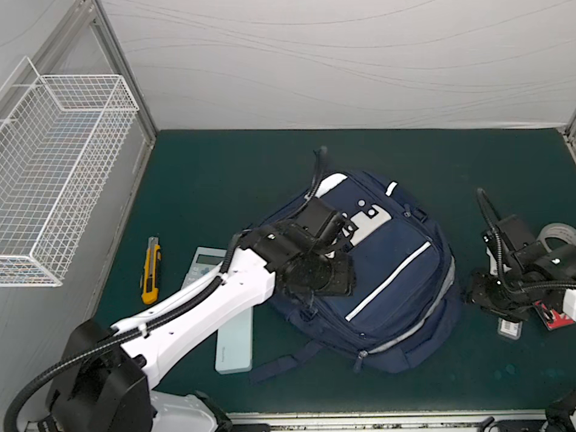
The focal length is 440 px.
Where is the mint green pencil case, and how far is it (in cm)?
(235, 348), 83.9 cm
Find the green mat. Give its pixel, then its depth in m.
(177, 165), 1.202 m
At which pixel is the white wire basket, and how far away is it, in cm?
(57, 139), 78.0 cm
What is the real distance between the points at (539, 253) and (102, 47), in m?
1.009
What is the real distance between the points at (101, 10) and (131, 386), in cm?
86.5
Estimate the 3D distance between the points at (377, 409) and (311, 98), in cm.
73.8
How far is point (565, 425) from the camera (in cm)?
66.5
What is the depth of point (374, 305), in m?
0.849
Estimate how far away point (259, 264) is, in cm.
54.6
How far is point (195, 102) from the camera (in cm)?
119.5
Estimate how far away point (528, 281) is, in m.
0.589
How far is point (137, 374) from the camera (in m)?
0.410
